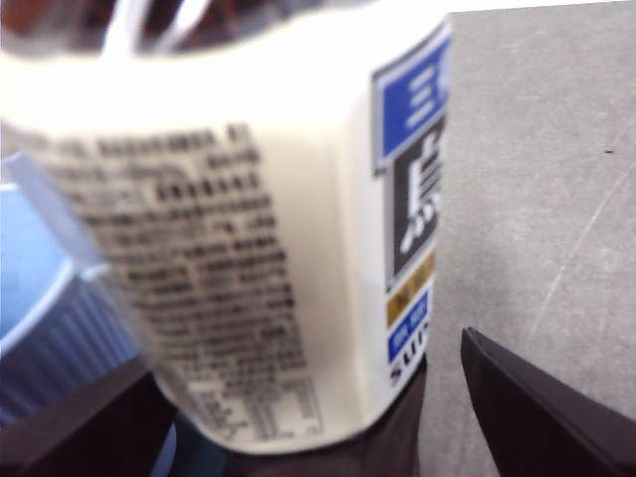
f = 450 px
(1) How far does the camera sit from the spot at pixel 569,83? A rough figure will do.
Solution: Roughly 37 cm.
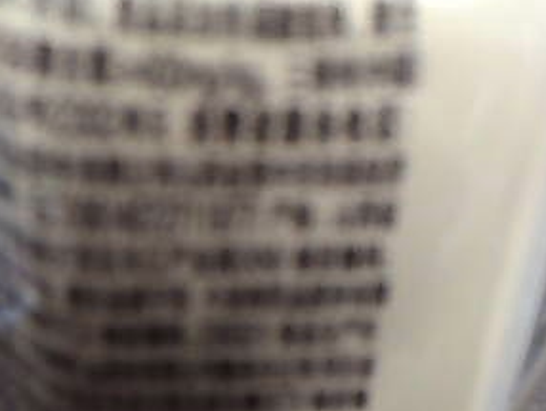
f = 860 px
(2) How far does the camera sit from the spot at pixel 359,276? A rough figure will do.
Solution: Roughly 5 cm.
